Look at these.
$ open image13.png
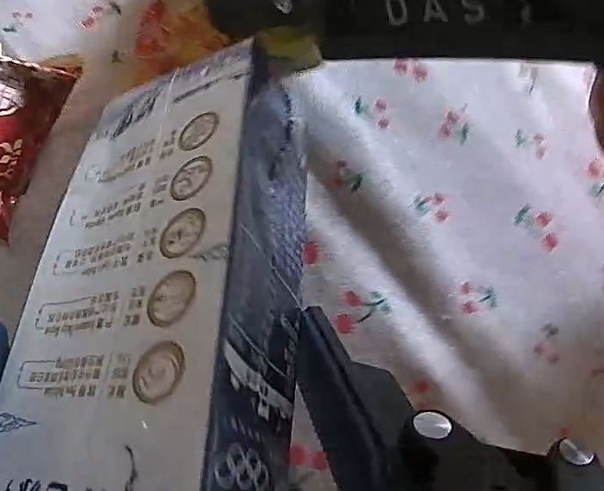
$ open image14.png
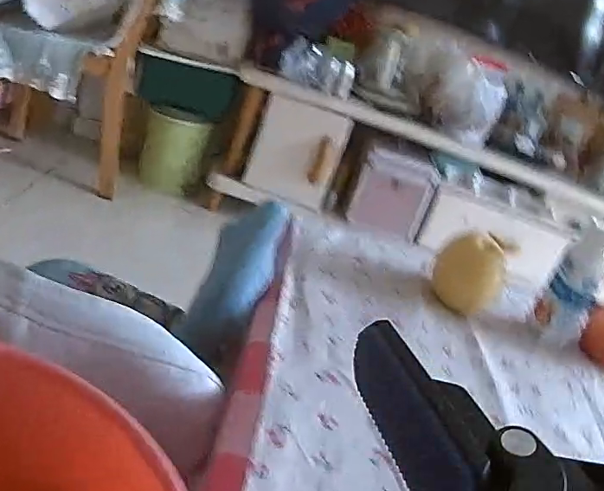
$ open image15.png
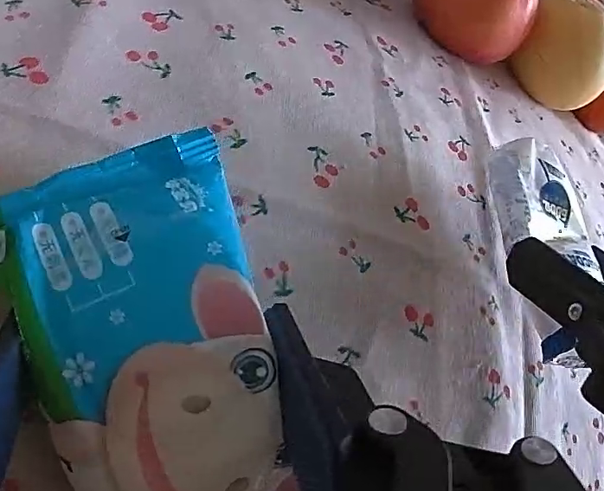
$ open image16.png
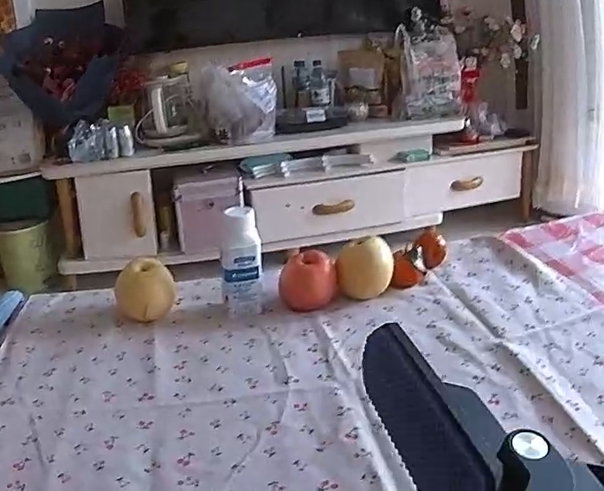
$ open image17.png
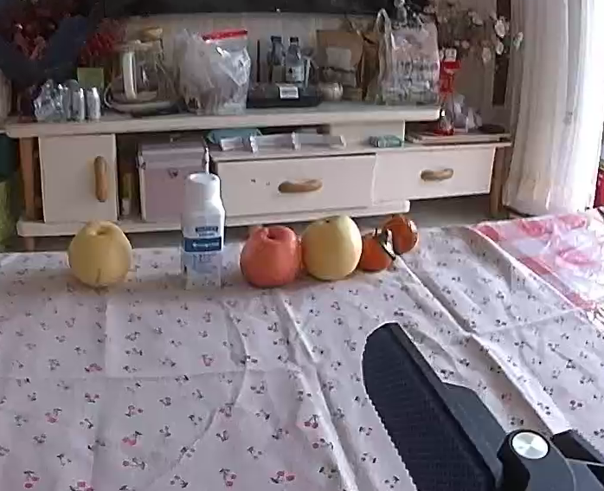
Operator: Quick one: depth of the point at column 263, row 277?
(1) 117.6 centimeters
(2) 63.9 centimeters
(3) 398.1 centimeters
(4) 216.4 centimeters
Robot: (2)
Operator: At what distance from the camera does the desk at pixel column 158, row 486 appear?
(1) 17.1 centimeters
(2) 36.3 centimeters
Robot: (2)
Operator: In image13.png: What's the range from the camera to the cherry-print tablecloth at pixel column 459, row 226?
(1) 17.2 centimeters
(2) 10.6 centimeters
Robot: (1)
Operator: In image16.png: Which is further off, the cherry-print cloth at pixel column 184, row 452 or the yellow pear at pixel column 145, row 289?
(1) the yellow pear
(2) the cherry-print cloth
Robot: (1)
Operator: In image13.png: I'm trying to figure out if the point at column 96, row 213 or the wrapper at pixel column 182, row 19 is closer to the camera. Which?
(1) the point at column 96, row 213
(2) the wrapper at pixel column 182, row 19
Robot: (1)
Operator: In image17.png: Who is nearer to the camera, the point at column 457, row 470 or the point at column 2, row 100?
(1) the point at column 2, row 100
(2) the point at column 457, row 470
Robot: (2)
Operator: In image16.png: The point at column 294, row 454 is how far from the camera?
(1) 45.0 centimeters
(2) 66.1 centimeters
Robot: (1)
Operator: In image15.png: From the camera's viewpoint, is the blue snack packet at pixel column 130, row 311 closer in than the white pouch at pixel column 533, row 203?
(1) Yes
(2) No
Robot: (1)
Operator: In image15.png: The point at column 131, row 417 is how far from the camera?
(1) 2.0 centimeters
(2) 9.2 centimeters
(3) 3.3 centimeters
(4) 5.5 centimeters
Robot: (2)
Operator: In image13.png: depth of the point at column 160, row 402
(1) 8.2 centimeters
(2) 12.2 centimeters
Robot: (1)
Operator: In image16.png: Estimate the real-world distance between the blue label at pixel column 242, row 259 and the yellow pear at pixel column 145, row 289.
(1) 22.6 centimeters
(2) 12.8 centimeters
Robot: (2)
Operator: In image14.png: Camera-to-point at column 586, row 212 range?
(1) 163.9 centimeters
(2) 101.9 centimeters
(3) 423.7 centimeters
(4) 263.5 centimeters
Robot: (1)
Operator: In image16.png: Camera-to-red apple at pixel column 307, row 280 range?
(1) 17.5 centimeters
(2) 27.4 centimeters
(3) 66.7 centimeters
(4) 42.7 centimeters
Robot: (3)
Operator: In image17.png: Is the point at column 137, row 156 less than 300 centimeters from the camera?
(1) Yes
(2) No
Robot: (1)
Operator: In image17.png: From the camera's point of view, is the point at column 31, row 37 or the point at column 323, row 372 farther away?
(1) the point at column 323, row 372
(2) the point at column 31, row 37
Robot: (2)
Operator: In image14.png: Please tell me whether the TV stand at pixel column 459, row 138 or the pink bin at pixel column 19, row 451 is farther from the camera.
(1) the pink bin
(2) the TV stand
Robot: (2)
